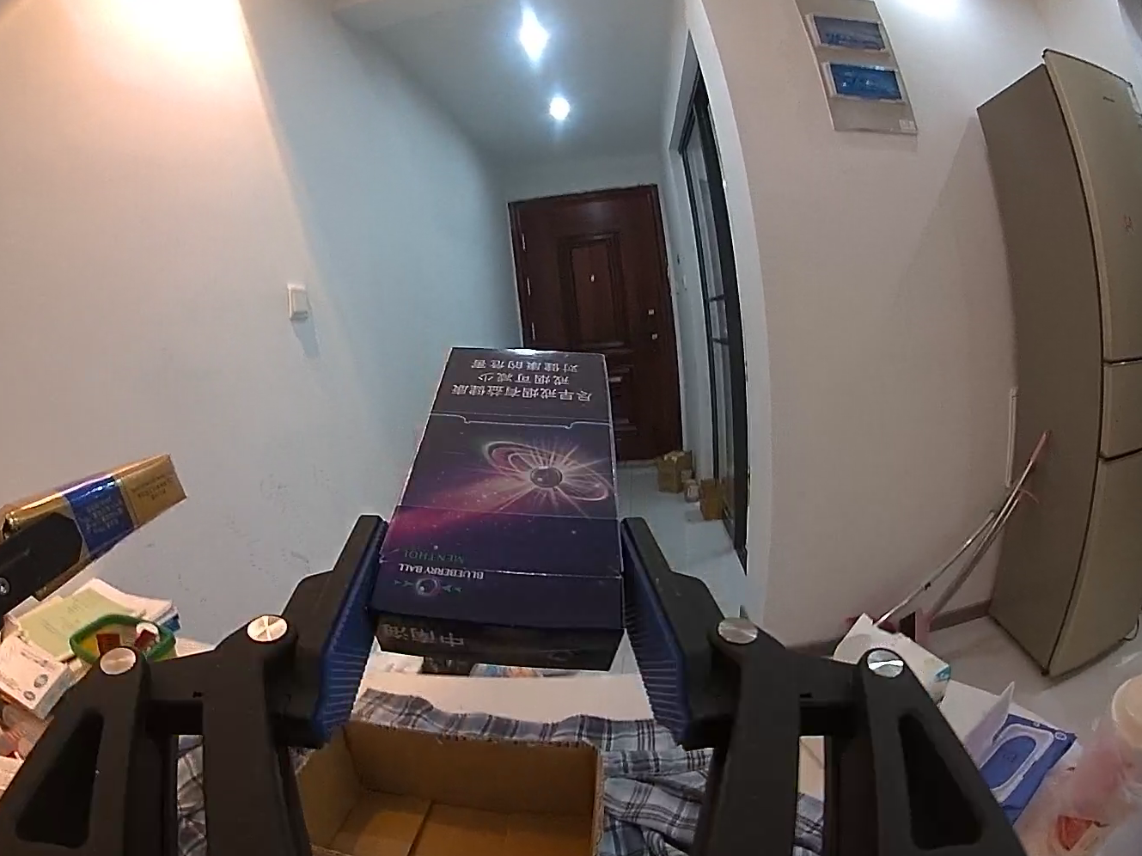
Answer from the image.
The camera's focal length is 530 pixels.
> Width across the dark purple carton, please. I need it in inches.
1.9 inches
